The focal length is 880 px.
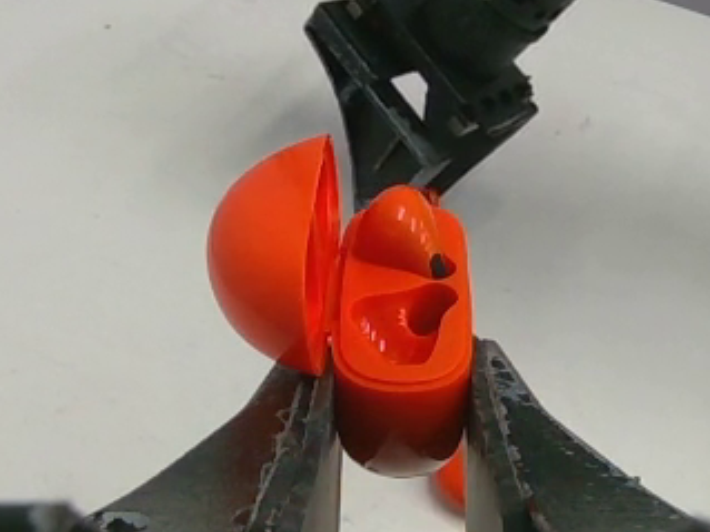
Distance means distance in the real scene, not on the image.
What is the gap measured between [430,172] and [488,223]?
0.368 ft

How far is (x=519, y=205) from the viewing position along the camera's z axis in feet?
1.80

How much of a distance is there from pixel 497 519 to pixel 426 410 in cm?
4.3

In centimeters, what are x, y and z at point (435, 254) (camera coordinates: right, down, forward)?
(1.3, -0.2, 13.8)

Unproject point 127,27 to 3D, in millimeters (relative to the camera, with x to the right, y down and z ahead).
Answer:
(-165, -174, 644)

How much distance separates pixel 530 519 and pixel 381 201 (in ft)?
0.25

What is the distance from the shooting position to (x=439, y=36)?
1.425 feet

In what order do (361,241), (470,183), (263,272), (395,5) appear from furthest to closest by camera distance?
1. (470,183)
2. (395,5)
3. (361,241)
4. (263,272)

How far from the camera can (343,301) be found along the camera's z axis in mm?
131

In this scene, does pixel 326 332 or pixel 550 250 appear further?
pixel 550 250

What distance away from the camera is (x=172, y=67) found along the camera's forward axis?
2.027ft

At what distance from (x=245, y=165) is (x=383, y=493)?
0.24 meters

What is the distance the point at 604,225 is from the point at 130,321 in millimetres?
290

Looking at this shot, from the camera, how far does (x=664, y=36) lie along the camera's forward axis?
693 mm

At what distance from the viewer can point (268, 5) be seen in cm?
67.8

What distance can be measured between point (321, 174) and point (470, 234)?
1.329 ft

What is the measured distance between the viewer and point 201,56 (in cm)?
62.8

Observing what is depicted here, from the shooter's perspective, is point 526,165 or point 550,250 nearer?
point 550,250

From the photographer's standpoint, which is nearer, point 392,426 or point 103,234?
point 392,426

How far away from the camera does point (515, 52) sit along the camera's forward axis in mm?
434

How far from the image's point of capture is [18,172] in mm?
538

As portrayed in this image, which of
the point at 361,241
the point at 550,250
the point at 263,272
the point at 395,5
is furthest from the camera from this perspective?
the point at 550,250

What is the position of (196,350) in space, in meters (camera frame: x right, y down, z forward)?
(-0.082, 0.044, 0.461)
